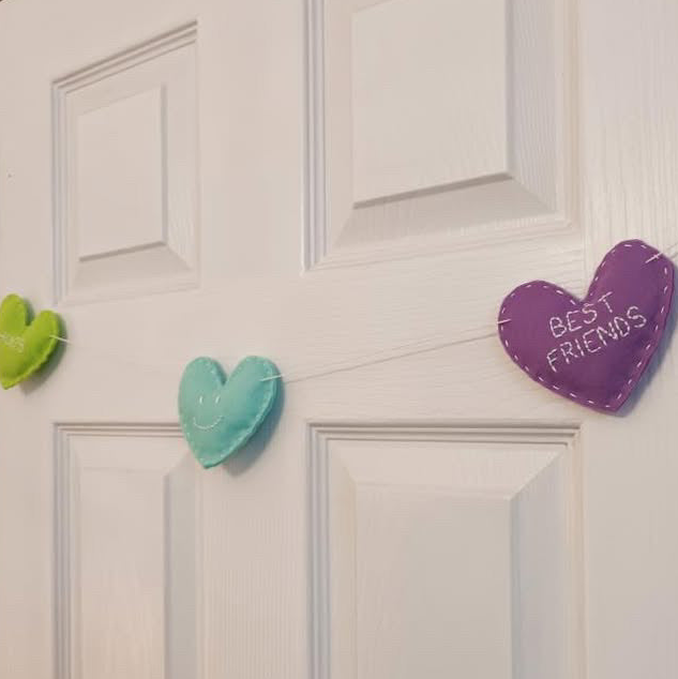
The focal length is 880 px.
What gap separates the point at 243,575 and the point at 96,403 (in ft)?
0.76

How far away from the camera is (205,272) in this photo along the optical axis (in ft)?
2.44

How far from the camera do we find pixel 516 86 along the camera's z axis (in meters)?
0.58

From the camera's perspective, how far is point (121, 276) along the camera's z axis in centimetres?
82

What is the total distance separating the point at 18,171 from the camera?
3.00 ft

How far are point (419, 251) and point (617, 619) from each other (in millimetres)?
272

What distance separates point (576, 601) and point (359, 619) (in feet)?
0.55

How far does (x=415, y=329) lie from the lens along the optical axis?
617 mm

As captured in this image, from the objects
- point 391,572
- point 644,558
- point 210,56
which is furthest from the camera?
point 210,56

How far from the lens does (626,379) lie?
511 millimetres

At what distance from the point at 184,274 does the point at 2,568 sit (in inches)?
15.6

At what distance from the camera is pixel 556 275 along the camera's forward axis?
56 centimetres

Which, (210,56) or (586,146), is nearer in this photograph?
(586,146)

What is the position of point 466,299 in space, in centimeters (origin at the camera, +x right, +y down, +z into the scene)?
(9, -3, 59)

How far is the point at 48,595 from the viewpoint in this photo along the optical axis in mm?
863

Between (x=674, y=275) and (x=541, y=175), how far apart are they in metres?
0.11

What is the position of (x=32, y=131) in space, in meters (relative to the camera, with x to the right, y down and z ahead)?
(-0.31, -0.21, 0.90)

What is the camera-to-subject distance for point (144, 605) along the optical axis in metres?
0.77

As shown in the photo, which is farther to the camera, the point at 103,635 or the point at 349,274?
the point at 103,635

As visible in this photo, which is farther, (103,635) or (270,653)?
(103,635)

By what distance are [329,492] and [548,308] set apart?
0.23 metres

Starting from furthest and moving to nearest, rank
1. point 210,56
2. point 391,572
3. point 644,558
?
point 210,56, point 391,572, point 644,558

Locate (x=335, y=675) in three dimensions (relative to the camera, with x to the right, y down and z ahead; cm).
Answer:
(0, 25, 66)
